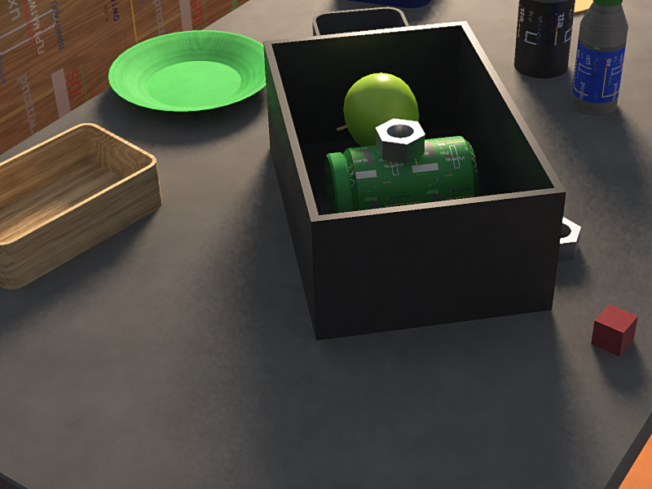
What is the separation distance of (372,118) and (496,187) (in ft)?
0.43

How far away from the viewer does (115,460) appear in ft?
2.80

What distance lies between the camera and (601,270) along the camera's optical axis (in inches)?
39.92

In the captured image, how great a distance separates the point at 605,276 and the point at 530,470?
0.24 meters

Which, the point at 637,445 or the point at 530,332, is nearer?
the point at 637,445

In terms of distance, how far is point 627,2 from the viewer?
4.696 ft

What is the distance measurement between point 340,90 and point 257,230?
7.01 inches

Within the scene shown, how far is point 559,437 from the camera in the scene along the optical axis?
2.819 ft

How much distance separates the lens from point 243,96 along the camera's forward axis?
123.2 centimetres

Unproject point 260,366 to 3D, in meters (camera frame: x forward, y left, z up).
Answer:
(0.928, 0.052, -0.097)

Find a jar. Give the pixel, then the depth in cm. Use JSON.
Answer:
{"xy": [400, 181], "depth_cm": 102.6}

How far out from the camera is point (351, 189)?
1026 millimetres

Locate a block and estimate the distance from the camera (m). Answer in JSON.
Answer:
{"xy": [614, 330], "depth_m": 0.916}

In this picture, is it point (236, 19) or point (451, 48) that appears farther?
point (236, 19)

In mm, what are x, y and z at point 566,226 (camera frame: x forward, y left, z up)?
(1036, -214, 16)

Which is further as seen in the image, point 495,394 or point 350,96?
point 350,96

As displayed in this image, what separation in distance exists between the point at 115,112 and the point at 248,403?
1.555ft

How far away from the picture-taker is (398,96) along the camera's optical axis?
3.467ft

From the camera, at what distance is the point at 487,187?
3.628 feet
